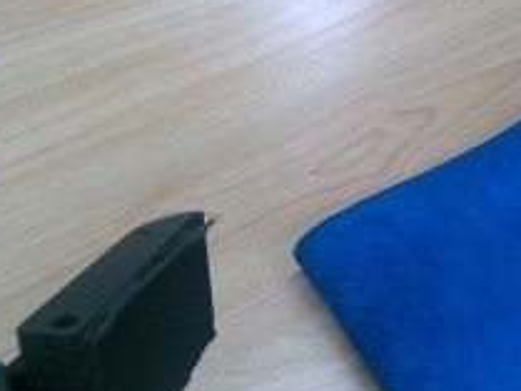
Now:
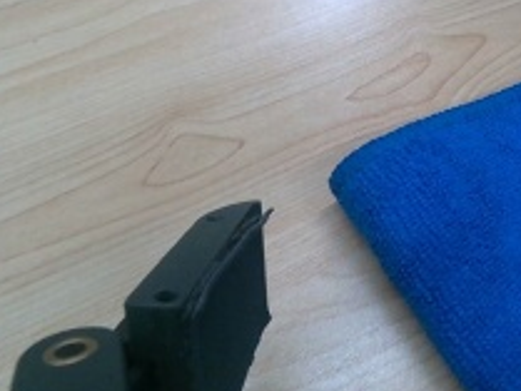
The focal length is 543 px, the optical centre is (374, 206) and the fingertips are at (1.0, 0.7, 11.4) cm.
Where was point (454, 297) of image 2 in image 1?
[399, 352]
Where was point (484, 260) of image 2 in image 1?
[427, 318]
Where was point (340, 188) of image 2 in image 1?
[302, 259]
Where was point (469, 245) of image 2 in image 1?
[413, 306]
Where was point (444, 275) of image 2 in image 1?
[390, 333]
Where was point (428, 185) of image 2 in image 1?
[376, 255]
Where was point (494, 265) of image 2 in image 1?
[436, 321]
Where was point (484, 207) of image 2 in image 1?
[428, 271]
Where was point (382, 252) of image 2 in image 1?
[339, 314]
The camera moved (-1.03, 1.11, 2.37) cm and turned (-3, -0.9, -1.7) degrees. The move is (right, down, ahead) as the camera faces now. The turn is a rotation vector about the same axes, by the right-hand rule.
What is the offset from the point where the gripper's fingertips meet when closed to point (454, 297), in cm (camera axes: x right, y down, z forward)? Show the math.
In image 1: (399, 352)
Lens distortion: small
Without the rotation = (399, 352) rotated by (3, 0.9, 1.7) degrees = (403, 323)
Parallax in x = 403 - 454 = -51 px
Pixels from centre = 403 - 374 = 29 px
Depth = (focal length * move right - pixels from centre * move ahead) / parallax = (543 * (-1.03) - 29 * 2.37) / (-51) = (-559.29 - 68.73) / (-51) = -628.02 / (-51) = 12.3 cm
Right of the camera = (x - centre x) * depth / focal length = (454 - 374) * 12.3 / 543 = 1.8 cm
Down from the camera = (y - centre y) * depth / focal length = (297 - 206) * 12.3 / 543 = 2.1 cm
Offset = (right, down, depth) - fingertips = (1.8, 2.1, 12.3) - (1.0, 0.7, 11.4) = (0.8, 1.4, 0.9) cm
Between the fingers? maybe
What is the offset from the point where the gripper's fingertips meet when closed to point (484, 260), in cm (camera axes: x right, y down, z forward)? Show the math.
In image 1: (427, 318)
Lens distortion: small
Without the rotation = (427, 318) rotated by (3, 0.9, 1.7) degrees = (432, 290)
Parallax in x = 432 - 484 = -52 px
Pixels from centre = 432 - 374 = 58 px
Depth = (focal length * move right - pixels from centre * move ahead) / parallax = (543 * (-1.03) - 58 * 2.37) / (-52) = (-559.29 - 137.46) / (-52) = -696.75 / (-52) = 13.4 cm
Right of the camera = (x - centre x) * depth / focal length = (484 - 374) * 13.4 / 543 = 2.7 cm
Down from the camera = (y - centre y) * depth / focal length = (260 - 206) * 13.4 / 543 = 1.3 cm
Offset = (right, down, depth) - fingertips = (2.7, 1.3, 13.4) - (1.0, 0.7, 11.4) = (1.7, 0.6, 2.0) cm
Between the fingers? no
